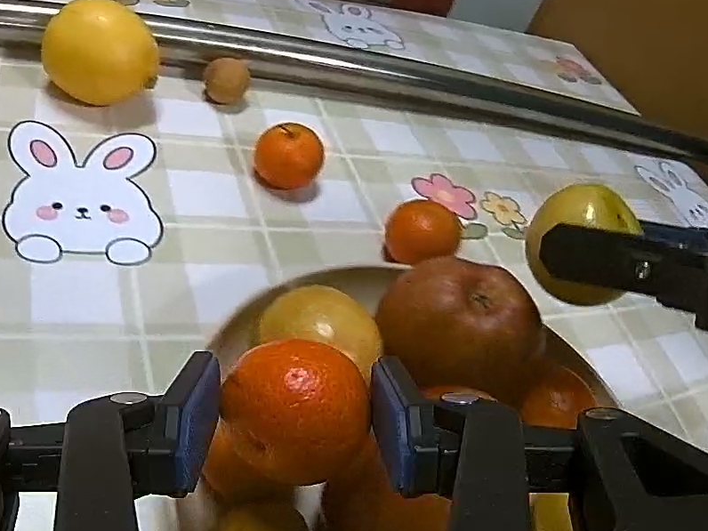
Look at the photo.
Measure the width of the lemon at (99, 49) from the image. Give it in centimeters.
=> roughly 5.5 centimeters
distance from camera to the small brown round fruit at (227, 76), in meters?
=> roughly 0.364 meters
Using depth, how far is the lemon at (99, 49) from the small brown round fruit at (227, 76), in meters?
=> roughly 0.081 meters
